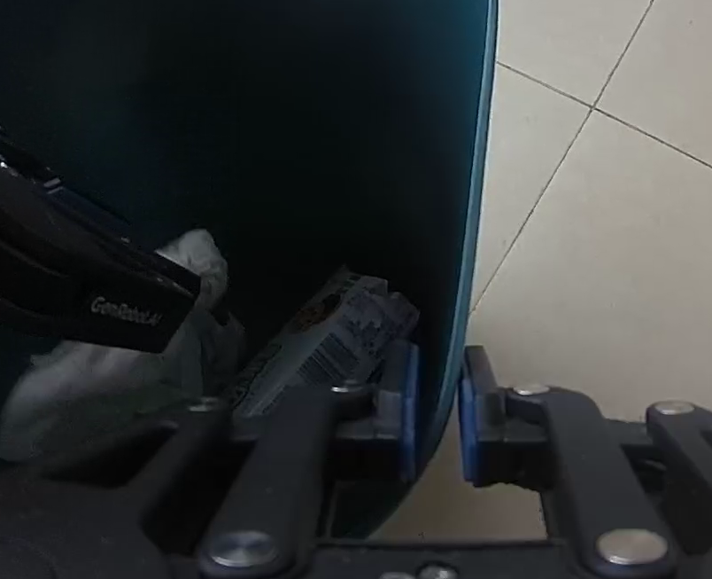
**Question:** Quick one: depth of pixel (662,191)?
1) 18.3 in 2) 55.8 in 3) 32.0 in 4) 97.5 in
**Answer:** 1) 18.3 in

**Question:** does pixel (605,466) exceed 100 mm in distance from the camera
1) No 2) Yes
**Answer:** 1) No

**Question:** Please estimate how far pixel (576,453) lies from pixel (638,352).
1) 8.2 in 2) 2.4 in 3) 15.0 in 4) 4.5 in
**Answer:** 3) 15.0 in

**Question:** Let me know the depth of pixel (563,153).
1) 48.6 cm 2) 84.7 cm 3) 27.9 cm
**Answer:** 1) 48.6 cm

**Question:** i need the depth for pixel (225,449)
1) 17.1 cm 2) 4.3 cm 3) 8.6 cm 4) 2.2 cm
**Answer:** 3) 8.6 cm

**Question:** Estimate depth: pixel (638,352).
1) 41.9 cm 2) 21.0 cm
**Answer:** 1) 41.9 cm

